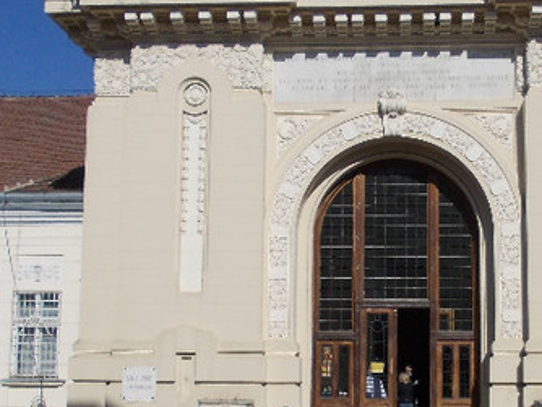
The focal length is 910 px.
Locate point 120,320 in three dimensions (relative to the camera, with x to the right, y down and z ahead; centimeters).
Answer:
(-295, 232, 1829)

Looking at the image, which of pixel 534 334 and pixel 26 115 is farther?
pixel 26 115

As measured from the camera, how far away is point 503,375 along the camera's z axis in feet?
55.2

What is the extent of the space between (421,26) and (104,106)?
6745 mm

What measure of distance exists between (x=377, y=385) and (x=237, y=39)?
7.65 meters

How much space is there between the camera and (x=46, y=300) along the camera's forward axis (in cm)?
2299

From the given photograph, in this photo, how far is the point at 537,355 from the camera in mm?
16624

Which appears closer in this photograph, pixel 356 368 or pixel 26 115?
pixel 356 368

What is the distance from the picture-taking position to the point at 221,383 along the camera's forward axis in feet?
57.4

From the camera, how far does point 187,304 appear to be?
1815cm

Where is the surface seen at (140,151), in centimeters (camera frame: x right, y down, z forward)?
(-261, -103, 1895)

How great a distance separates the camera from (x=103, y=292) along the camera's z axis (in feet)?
61.7

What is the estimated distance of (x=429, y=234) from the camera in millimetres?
18832

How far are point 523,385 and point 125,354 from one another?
772cm

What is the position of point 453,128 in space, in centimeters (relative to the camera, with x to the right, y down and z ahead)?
(368, -151, 1824)

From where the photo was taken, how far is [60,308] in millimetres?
22787

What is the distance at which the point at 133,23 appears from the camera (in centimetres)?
1914

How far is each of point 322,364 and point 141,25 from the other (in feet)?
25.7

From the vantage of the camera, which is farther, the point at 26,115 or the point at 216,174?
the point at 26,115

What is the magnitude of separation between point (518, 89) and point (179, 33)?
23.0 feet

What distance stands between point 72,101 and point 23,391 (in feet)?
36.9
